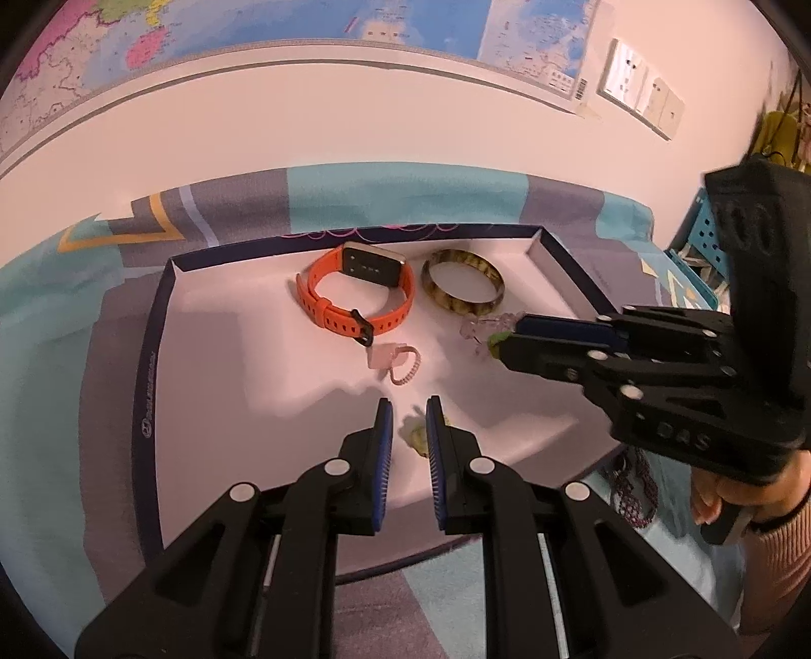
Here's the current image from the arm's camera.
### With the gripper opened to 0.04 metres, will the orange rubber-strapped watch fit between the fingers?
A. Yes B. No
B.

### the depth at the orange rubber-strapped watch?
A. 0.42 metres B. 0.87 metres C. 0.09 metres D. 0.20 metres
D.

